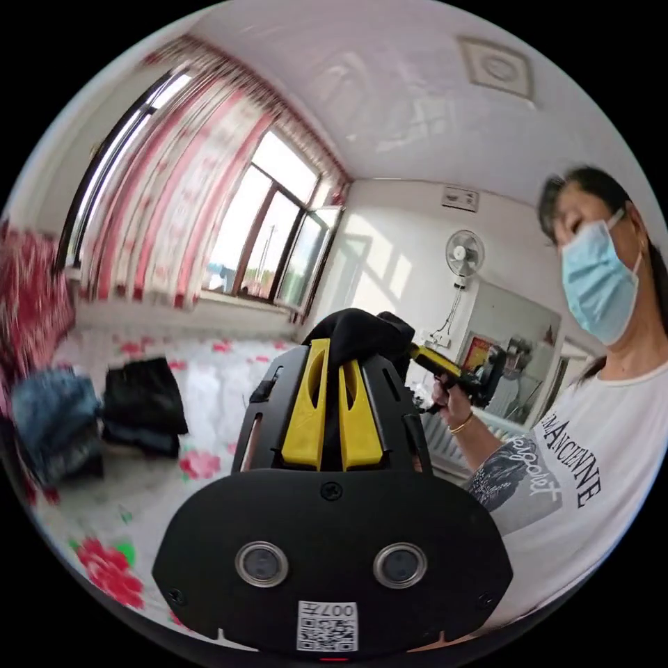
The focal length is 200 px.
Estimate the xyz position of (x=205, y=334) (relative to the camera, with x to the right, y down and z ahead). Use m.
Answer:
(-1.267, -0.052, 1.649)

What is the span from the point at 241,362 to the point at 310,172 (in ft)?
8.347

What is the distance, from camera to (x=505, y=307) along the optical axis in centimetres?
163.5

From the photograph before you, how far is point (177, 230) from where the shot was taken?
109.2 cm

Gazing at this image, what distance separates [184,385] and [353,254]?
230.3 cm

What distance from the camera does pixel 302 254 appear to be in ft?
8.371

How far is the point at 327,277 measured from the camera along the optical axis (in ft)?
8.438

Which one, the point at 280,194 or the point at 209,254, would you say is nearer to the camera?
the point at 209,254

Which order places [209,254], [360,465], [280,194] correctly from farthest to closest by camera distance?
[280,194]
[209,254]
[360,465]

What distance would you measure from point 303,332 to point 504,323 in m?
2.537

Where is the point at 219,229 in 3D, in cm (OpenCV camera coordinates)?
(-106.3, -100.3, 142.7)

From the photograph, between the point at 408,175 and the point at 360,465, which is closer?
the point at 360,465

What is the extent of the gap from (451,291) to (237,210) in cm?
247.7

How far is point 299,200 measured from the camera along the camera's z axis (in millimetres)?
2174

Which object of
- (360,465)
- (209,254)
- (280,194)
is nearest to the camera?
(360,465)

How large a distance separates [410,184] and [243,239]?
224.2 cm

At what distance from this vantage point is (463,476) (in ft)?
5.658

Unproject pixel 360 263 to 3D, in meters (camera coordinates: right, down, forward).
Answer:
(0.302, -0.969, 2.365)

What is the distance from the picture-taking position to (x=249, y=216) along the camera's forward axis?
1803 millimetres

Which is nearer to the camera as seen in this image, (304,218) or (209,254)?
(209,254)

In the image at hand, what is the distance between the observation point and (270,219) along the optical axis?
6.788 feet

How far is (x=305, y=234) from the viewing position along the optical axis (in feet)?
8.130

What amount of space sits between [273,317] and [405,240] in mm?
1888
